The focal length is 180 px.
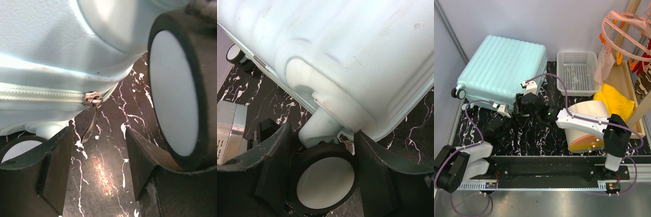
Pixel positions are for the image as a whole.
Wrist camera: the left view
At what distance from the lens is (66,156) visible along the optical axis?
0.372 ft

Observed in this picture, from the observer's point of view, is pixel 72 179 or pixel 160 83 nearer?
pixel 160 83

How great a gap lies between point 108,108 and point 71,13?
0.755ft

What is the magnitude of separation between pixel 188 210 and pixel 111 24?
0.231ft

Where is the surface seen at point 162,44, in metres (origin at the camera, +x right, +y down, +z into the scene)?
(0.017, -0.020, 0.056)

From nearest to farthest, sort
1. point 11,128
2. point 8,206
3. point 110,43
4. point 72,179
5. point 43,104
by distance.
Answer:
point 8,206 < point 110,43 < point 43,104 < point 11,128 < point 72,179

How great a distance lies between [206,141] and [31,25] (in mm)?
69

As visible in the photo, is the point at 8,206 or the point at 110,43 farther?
the point at 110,43

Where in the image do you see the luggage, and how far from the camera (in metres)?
(25,41), 0.069 metres

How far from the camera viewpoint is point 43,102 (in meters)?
0.102

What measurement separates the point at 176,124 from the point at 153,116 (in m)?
0.296

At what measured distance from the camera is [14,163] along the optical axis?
0.070 metres

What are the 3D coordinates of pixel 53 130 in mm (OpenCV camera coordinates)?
(-64, 26, 201)

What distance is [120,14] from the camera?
0.067m

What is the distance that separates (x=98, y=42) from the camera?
0.077 m

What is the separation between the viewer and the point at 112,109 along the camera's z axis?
0.296 metres

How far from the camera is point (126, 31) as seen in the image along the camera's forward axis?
73 mm

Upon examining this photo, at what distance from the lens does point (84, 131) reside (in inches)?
9.78
